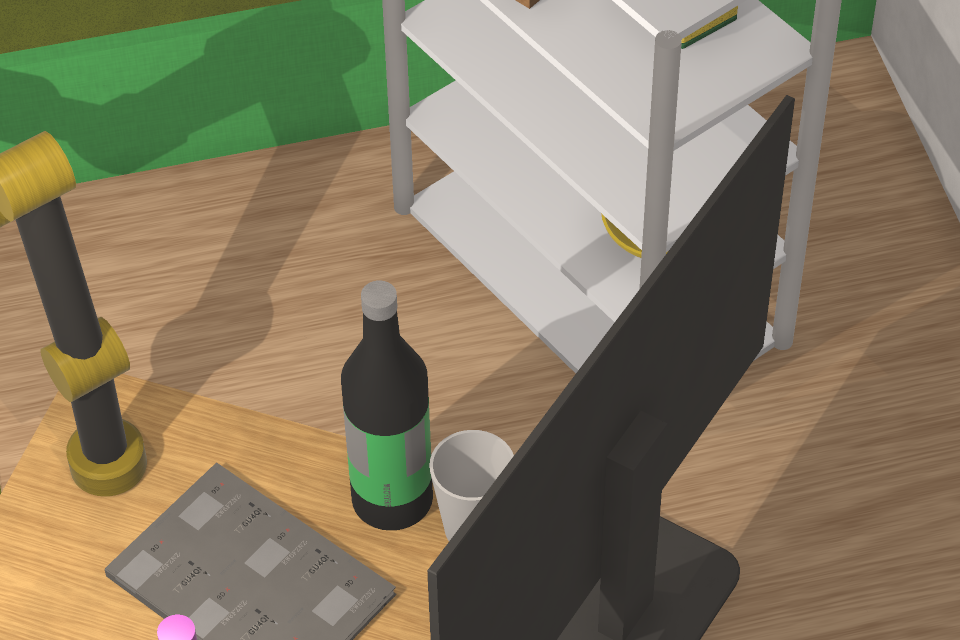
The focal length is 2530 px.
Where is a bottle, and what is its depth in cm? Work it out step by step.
Location: (386, 419)
Edges: (343, 407), (428, 403)
Size in the image = √((428 − 343)² + (407 − 403)²) = 85 px
Real size ≈ 7.4 cm
Distance = focal length × real size / size in the image = 2530 × 7.4 / 85 = 220.3 cm
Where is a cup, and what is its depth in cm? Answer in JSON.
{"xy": [465, 473], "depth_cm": 231.2}
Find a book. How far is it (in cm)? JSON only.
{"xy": [247, 569], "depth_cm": 229.3}
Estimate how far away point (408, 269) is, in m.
2.525
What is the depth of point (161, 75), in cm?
250.9
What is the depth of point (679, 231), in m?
2.198
